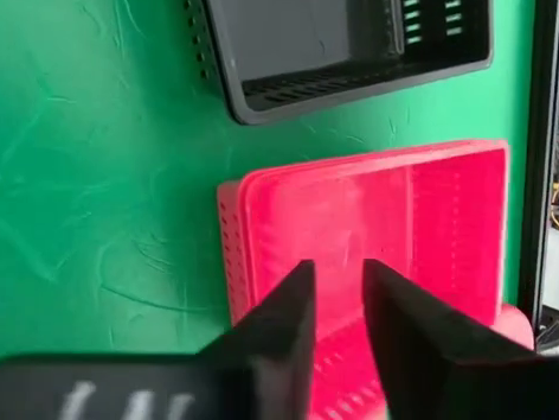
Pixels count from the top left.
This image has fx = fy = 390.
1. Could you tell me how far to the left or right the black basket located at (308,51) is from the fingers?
0.7 cm left.
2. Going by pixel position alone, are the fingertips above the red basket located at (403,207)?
No.
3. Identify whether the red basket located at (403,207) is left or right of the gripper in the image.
Right.
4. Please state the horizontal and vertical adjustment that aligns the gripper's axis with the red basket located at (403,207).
5.2 cm right, then 2.5 cm down.
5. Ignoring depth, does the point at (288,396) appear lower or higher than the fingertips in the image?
Lower.
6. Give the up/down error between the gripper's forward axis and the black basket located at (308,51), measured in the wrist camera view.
6.3 cm up.
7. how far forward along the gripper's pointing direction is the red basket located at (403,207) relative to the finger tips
12.6 cm.
